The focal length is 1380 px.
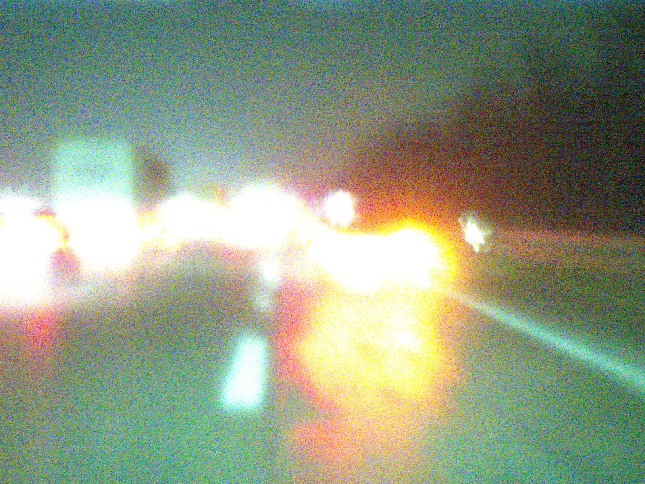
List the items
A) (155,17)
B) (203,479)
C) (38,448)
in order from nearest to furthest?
(203,479) < (38,448) < (155,17)

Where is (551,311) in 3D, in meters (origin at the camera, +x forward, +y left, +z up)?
(23.99, -3.98, -1.19)

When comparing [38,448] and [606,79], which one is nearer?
[38,448]

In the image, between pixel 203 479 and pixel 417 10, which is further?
pixel 417 10

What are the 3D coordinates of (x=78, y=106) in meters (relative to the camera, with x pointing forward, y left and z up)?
(23.76, 4.20, 2.31)

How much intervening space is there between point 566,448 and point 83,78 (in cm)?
1587

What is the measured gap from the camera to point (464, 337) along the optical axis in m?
23.8

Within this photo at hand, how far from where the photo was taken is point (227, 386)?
12.4 metres

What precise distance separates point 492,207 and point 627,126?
269 cm

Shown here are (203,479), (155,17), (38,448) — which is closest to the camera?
(203,479)

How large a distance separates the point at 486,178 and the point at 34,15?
824cm

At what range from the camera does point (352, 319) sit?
79.2 ft

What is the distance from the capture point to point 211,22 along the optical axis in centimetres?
2361

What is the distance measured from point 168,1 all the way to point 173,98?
1642 mm

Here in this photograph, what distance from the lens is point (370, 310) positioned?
24.2 metres

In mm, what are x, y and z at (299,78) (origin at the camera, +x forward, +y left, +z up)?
(23767, 399, 2792)

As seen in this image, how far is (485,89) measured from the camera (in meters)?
23.8

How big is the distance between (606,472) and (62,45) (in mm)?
17018

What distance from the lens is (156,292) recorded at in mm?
23935

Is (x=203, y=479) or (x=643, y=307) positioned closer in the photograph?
(x=203, y=479)

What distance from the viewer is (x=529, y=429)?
10.1m

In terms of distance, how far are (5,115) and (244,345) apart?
912 centimetres

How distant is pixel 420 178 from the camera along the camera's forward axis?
23964mm
